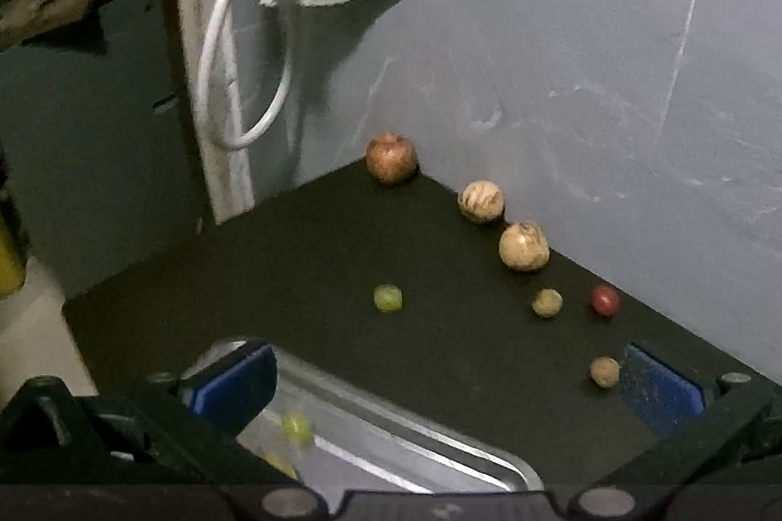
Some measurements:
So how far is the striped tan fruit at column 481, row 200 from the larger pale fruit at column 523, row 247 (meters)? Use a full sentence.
The segment joining the striped tan fruit at column 481, row 200 and the larger pale fruit at column 523, row 247 has a length of 0.086 meters.
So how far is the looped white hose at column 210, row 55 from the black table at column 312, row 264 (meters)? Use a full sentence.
The segment joining the looped white hose at column 210, row 55 and the black table at column 312, row 264 has a length of 0.300 meters.
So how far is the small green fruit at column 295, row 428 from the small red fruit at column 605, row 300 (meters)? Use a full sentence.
The segment joining the small green fruit at column 295, row 428 and the small red fruit at column 605, row 300 has a length of 0.316 meters.
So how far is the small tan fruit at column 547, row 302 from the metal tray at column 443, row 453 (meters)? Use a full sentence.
The segment joining the small tan fruit at column 547, row 302 and the metal tray at column 443, row 453 has a length of 0.185 meters.
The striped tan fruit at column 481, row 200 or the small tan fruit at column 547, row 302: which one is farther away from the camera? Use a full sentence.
Seen from the camera, of the striped tan fruit at column 481, row 200 and the small tan fruit at column 547, row 302 the further one is the striped tan fruit.
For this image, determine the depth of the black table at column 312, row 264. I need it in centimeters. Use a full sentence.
The distance between the lens and the black table at column 312, row 264 is 55.6 centimeters.
